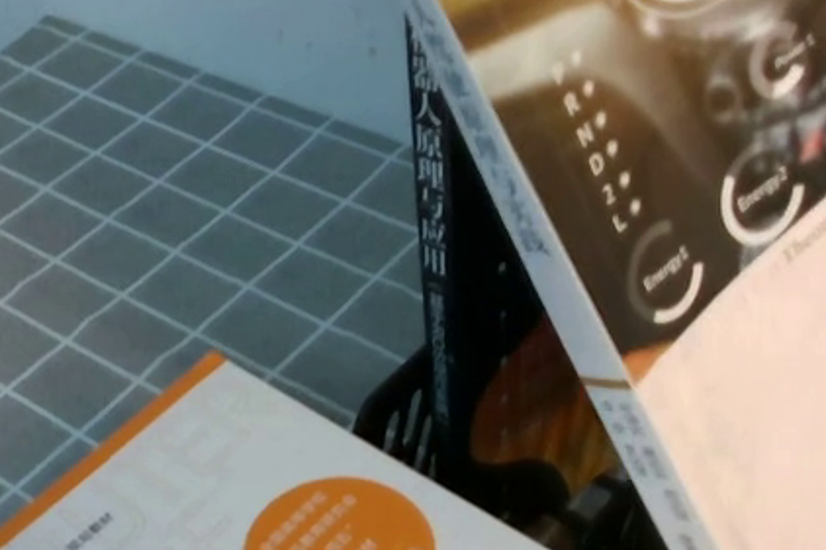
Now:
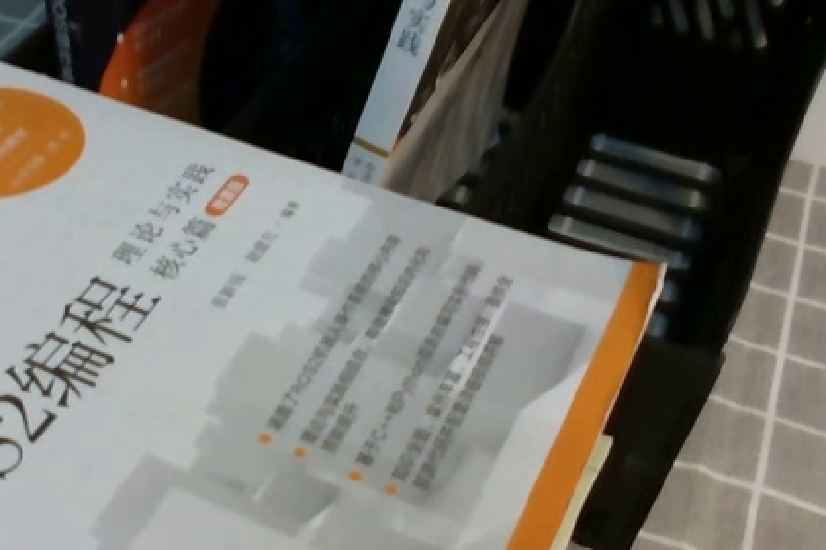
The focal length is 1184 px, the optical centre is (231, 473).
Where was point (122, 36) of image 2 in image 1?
[505, 361]
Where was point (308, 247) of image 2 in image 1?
out of view
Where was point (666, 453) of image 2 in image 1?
out of view
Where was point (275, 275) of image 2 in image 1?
out of view
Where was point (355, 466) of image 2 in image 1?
out of view
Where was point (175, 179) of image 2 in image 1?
out of view
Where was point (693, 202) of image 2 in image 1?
out of view
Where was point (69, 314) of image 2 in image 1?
out of view
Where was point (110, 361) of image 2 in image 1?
out of view
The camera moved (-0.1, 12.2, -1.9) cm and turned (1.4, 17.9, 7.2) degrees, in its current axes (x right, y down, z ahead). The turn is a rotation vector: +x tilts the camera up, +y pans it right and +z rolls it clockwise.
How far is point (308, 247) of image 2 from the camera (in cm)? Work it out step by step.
Match in image 1: out of view, so can't triangulate
Depth by eye ~ 30.5 cm
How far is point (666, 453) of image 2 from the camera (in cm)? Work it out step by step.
Match in image 1: out of view, so can't triangulate
Depth by eye ~ 35.7 cm
